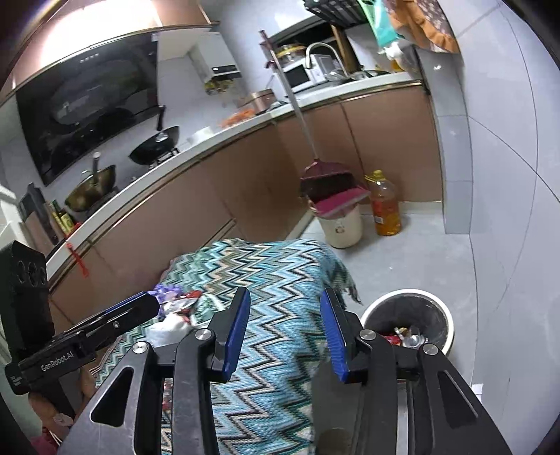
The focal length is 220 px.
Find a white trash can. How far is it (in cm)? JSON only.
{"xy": [343, 229], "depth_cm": 107.6}
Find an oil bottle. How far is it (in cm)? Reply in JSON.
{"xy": [384, 195], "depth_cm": 97.9}
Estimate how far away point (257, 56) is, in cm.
136.9
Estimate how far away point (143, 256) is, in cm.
66.8
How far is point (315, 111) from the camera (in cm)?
103.5
